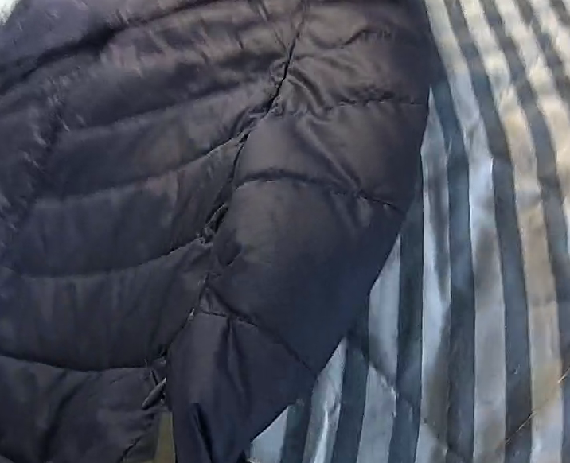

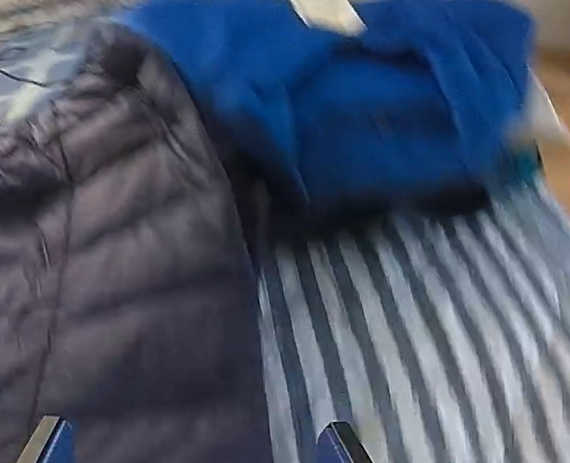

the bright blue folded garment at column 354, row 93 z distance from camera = 29.6 cm
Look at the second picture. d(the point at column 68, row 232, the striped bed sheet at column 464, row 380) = 25.9 cm
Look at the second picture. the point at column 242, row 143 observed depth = 28.5 cm
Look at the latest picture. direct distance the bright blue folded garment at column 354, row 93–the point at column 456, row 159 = 7.3 cm
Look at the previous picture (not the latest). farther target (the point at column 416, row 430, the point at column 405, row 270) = The point at column 405, row 270
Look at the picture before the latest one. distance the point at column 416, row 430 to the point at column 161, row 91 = 24.5 cm
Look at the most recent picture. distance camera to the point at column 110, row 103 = 32.2 cm
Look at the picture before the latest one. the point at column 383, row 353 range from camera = 19.8 cm
